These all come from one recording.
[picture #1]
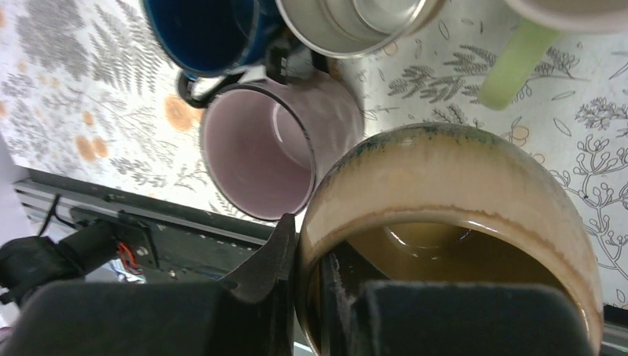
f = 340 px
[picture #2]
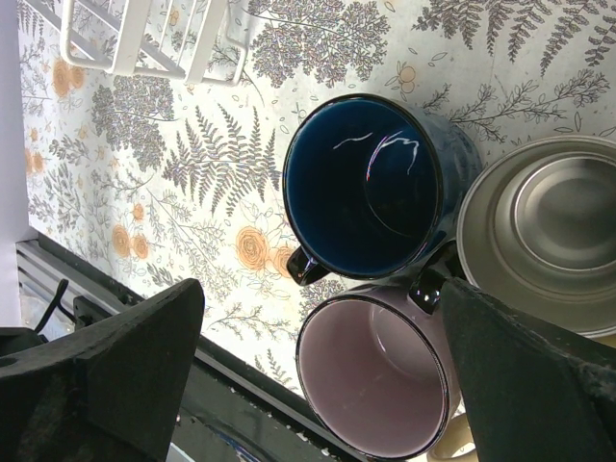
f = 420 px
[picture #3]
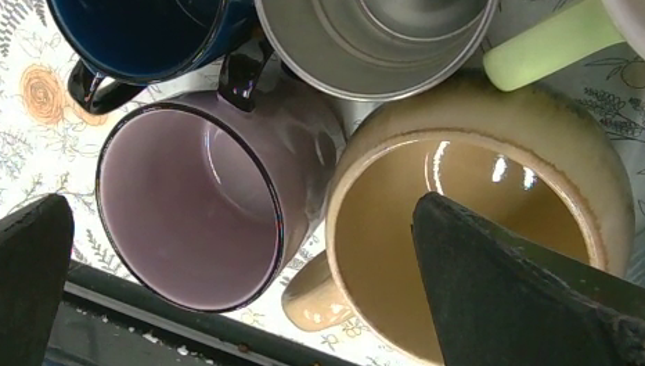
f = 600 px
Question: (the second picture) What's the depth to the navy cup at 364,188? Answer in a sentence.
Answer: The distance between the camera and the navy cup at 364,188 comes out to 28.0 centimeters.

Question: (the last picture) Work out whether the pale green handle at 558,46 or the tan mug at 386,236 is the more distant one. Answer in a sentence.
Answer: Of the pale green handle at 558,46 and the tan mug at 386,236, the camera is farther from the tan mug.

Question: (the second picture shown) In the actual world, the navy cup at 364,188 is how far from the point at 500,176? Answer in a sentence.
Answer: Going straight from the navy cup at 364,188 to the point at 500,176 covers 10.8 centimeters.

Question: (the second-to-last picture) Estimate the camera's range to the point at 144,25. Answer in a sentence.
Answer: The picture puts the point at 144,25 at a depth of 25.6 centimeters.

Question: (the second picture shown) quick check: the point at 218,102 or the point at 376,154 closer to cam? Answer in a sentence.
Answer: Checking the point at 218,102 against the point at 376,154, the one with less depth is the point at 376,154.

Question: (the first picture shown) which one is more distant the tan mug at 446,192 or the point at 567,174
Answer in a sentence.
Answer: Of the tan mug at 446,192 and the point at 567,174, the one farther from the camera is the point at 567,174.

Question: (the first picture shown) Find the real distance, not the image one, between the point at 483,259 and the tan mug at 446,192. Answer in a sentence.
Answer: A string stretched from the point at 483,259 to the tan mug at 446,192 would measure 7.6 centimeters.

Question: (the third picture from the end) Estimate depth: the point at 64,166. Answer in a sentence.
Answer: From the lens, the point at 64,166 is about 52.2 centimeters away.

